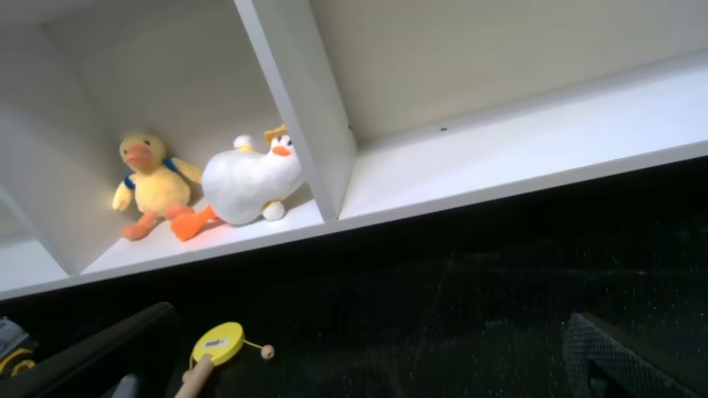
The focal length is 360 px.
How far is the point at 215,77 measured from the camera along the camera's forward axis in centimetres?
43.6

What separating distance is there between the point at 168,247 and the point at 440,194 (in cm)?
28.9

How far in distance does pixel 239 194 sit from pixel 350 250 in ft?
0.503

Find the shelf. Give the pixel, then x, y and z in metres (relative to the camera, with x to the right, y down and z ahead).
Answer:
(499, 144), at (0.145, -0.057, 0.354)

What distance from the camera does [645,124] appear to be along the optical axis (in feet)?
0.987

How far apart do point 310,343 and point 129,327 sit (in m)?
0.274

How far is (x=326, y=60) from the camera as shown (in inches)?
16.92

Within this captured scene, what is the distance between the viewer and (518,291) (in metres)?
0.305

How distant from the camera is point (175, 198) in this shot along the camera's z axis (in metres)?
0.455

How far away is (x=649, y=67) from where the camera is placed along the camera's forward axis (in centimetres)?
40.5

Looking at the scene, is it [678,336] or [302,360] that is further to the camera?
[302,360]

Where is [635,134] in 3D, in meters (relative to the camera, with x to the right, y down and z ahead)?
(0.230, -0.055, 0.291)

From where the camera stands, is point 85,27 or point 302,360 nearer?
point 302,360

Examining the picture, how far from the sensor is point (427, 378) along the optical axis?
0.862ft

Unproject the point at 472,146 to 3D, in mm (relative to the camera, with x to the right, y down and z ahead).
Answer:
(123, -57, 369)

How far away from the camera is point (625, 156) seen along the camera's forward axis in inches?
10.58

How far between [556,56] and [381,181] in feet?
0.869
